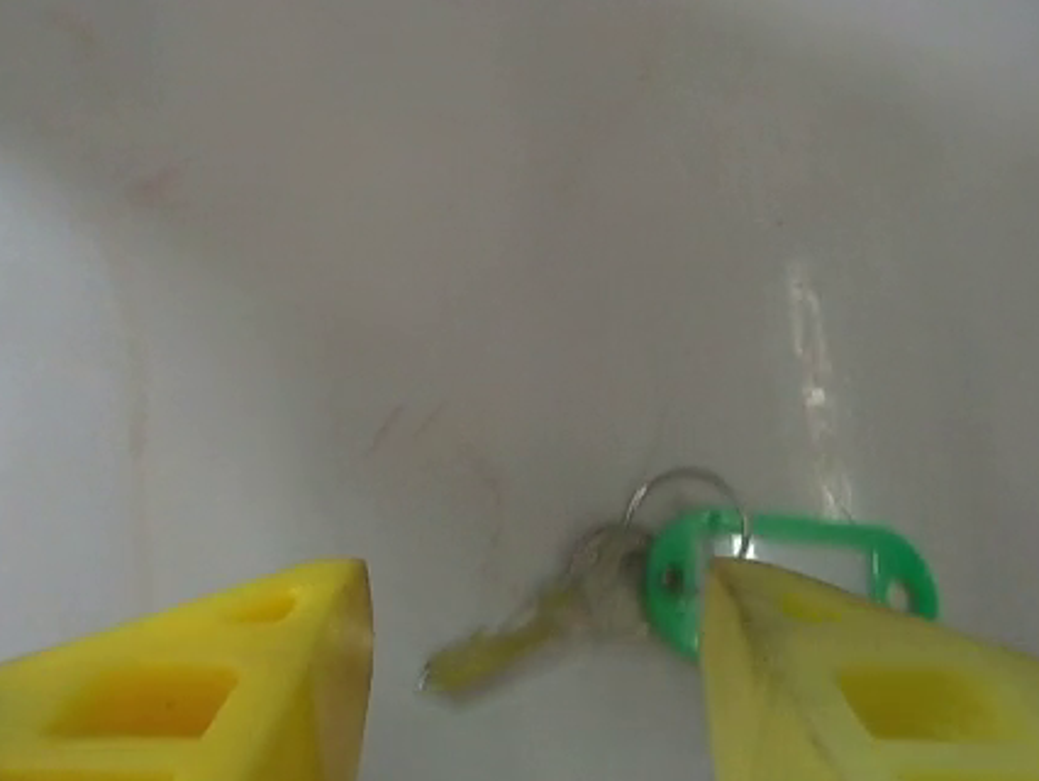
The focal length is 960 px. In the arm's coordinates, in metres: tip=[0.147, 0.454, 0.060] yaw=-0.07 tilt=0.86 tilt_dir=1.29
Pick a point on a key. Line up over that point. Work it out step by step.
Key: at (596, 591)
Where the gripper would land: (459, 611)
Gap right in the image ≈ 0.020 m
Gap up in the image ≈ 0.003 m
Image right, in the arm's axes = (cos(yaw), sin(yaw)) = (cos(-0.07), sin(-0.07)) = (0.998, -0.070)
Image up, in the arm's axes = (-sin(yaw), cos(yaw)) = (0.070, 0.998)
Move = gap right * image right + gap up * image up = 0.020 * (0.998, -0.070) + 0.003 * (0.070, 0.998) = (0.020, 0.002) m
Goal = tip + move = (0.147, 0.454) + (0.020, 0.002) = (0.167, 0.456) m
Distance to move = sqrt(0.020^2 + 0.002^2) = 0.02010 m
Lined up to begin with (within 0.02 m)? 0.02010 >= 0.02, so no
